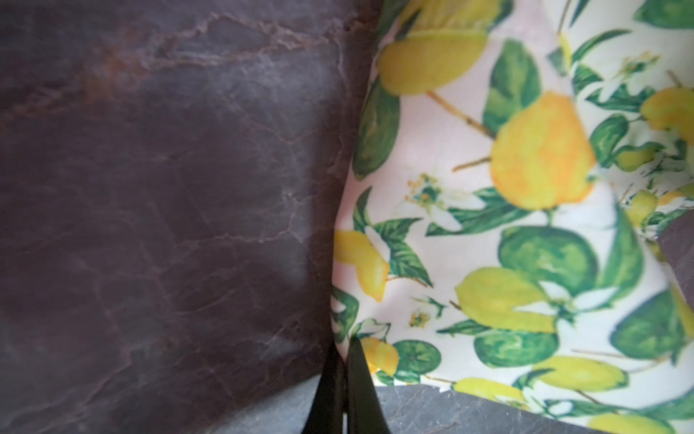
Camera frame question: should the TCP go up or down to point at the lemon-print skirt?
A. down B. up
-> B. up
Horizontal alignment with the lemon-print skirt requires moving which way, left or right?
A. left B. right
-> B. right
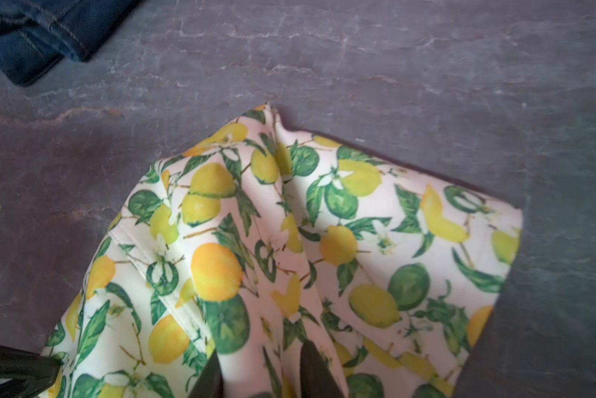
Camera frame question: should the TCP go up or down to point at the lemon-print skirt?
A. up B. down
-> A. up
